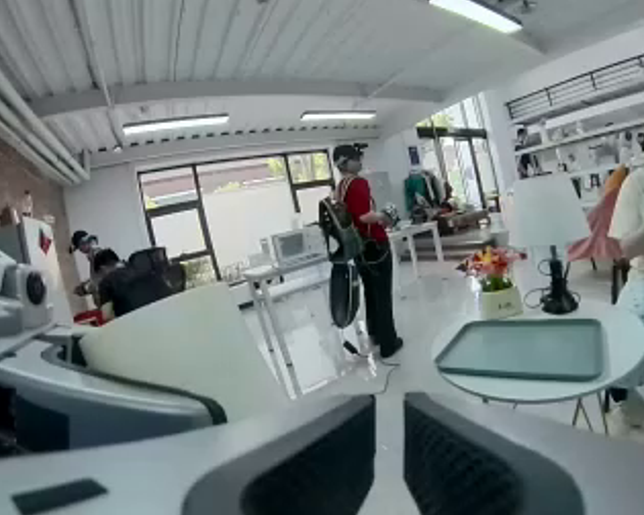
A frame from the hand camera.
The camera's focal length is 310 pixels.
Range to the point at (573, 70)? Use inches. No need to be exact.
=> about 125 in
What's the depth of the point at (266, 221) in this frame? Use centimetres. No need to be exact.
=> about 494 cm
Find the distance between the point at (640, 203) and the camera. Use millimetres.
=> about 694 mm
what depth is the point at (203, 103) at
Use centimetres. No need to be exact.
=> about 353 cm
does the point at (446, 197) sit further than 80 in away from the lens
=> yep
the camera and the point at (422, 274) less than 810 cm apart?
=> yep
